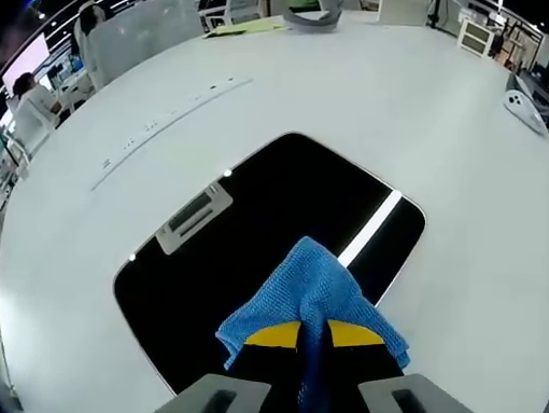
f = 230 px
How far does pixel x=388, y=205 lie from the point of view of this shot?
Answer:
The camera is 16.8 cm from pixel x=388, y=205.
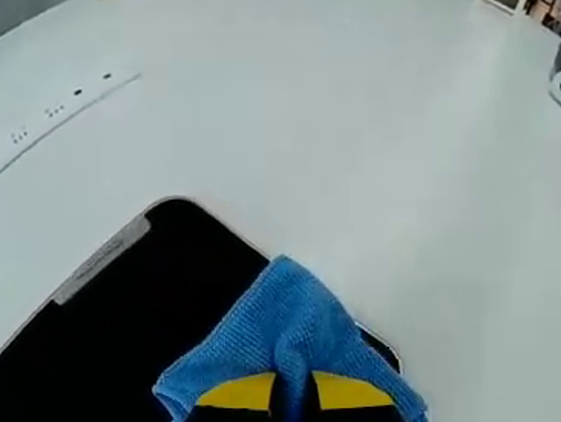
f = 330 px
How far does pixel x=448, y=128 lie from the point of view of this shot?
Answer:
The camera is 25.5 cm from pixel x=448, y=128.
